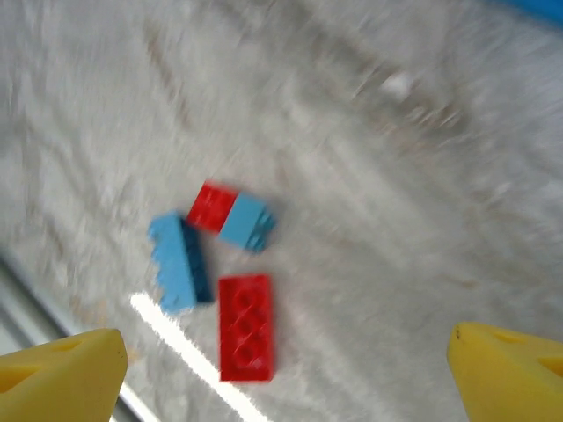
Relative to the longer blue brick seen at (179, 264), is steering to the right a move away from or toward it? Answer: away from
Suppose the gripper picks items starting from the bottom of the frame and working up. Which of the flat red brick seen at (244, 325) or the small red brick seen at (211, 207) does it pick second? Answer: the small red brick
